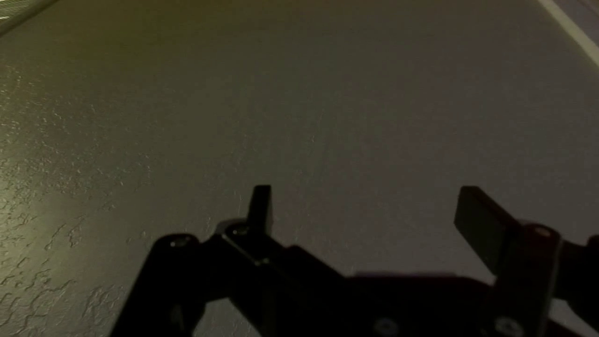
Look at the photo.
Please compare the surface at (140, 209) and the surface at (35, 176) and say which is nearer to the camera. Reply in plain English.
The surface at (140, 209) is in front.
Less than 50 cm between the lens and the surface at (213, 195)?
Yes
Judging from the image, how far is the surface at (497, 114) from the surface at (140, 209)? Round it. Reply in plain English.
Roughly 40 cm.
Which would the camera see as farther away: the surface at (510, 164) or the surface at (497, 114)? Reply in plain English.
The surface at (497, 114) lies farther out.
